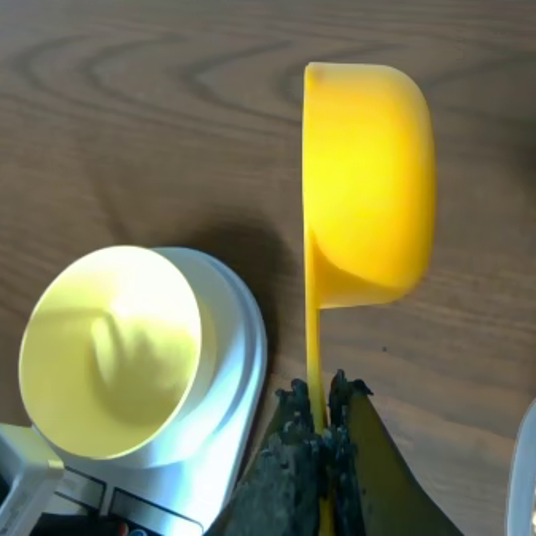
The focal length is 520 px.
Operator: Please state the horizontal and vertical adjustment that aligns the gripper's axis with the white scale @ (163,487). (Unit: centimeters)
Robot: 9.1 cm left and 19.7 cm down
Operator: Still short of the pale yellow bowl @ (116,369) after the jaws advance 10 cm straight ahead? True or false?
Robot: True
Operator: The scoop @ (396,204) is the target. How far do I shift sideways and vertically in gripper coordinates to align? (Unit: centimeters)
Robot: 1.8 cm right and 3.5 cm up
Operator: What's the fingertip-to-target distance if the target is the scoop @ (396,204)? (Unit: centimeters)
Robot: Around 4.9 cm
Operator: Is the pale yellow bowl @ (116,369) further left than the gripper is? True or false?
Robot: True
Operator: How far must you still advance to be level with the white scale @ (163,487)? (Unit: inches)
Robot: Around 6.1 in
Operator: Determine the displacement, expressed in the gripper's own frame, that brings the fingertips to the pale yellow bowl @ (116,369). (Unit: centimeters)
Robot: 12.5 cm left, 14.0 cm down and 19.8 cm forward
